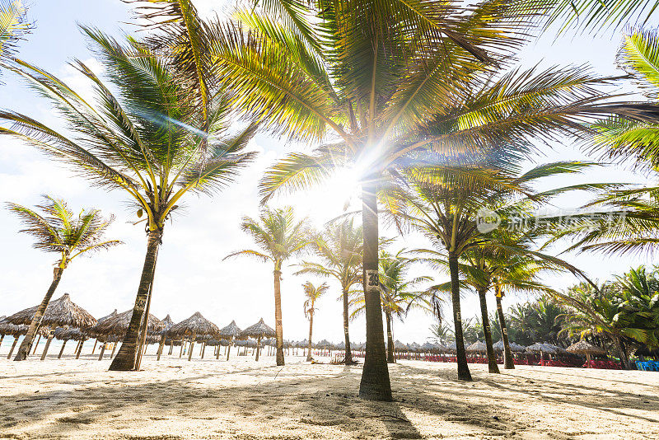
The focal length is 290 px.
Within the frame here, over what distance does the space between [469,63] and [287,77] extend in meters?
2.56

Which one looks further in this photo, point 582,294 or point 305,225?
point 582,294

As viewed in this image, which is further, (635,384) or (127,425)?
(635,384)

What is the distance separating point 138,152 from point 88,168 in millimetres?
1201

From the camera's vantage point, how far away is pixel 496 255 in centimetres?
924

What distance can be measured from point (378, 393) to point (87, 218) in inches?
540

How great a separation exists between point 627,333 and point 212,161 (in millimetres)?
28304

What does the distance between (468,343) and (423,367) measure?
126 feet

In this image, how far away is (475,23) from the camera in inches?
122

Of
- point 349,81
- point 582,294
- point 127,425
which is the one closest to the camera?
point 127,425

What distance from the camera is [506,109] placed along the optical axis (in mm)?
4797

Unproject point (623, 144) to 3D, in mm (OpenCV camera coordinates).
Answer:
(5620, -1438, 5480)

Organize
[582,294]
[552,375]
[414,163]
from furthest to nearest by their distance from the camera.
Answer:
1. [582,294]
2. [552,375]
3. [414,163]

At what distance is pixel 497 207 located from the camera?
8.20 metres

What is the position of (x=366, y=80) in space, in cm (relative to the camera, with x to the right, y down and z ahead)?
(55, -206, 424)

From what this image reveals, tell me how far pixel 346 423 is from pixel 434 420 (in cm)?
96

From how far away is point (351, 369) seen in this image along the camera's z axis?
11.2 metres

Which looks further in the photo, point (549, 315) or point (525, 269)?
point (549, 315)

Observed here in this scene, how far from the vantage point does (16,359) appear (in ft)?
39.5

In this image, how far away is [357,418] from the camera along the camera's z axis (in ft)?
9.67

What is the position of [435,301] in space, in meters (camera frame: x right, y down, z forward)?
(3.56, 2.73, 9.67)

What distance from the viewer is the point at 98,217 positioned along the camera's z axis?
41.5ft

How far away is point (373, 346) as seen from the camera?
434cm
